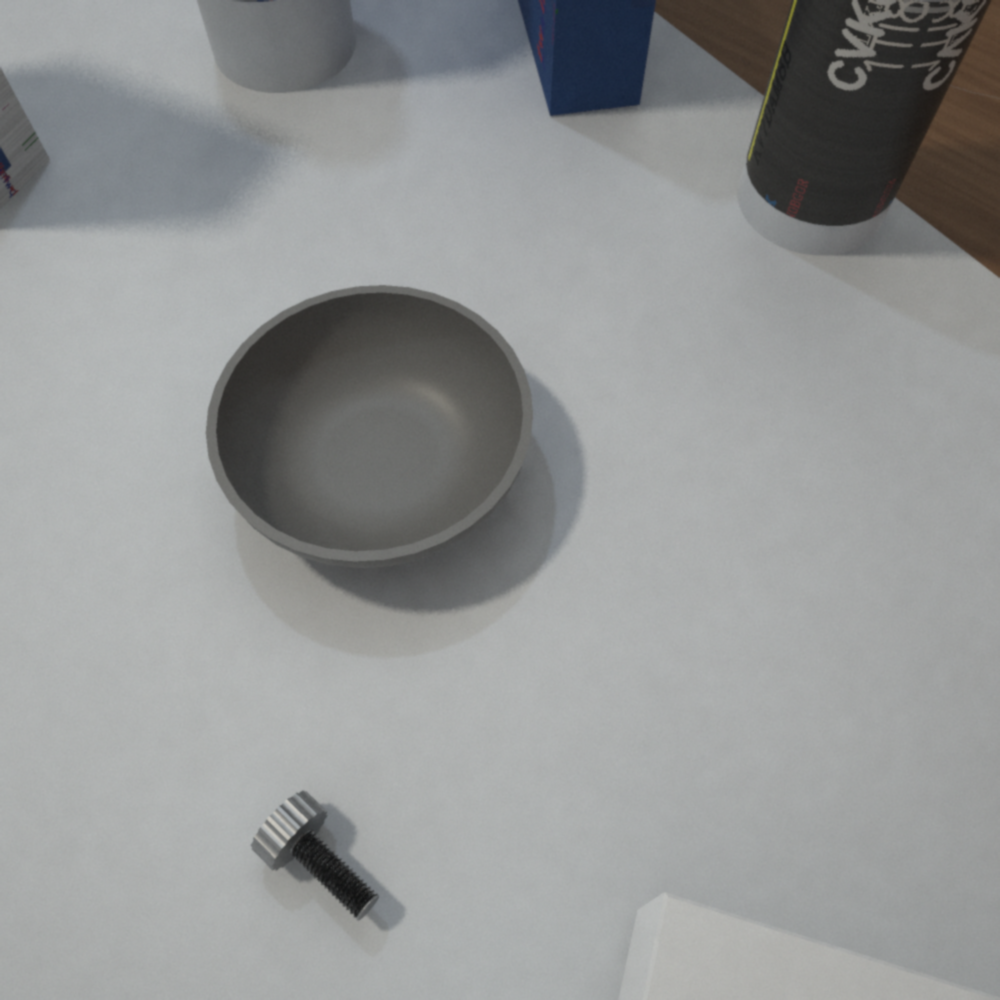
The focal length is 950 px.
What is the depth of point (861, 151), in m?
0.305
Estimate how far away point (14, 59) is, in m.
0.398
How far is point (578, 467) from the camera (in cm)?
30.6
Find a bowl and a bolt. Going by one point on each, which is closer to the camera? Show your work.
Bowl: pixel (370, 425), depth ≈ 30.9 cm
Bolt: pixel (315, 856), depth ≈ 23.9 cm
Compare the depths: 23.9 < 30.9
Answer: bolt
